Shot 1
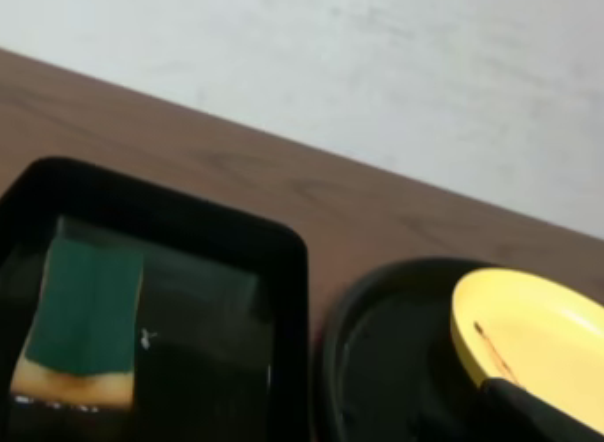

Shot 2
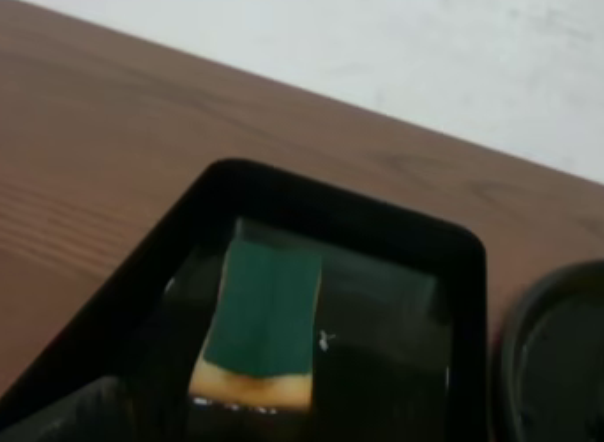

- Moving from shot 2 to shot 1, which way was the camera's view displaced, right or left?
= right
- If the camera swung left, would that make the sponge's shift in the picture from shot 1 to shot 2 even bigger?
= yes
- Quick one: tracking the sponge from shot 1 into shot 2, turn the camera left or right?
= right
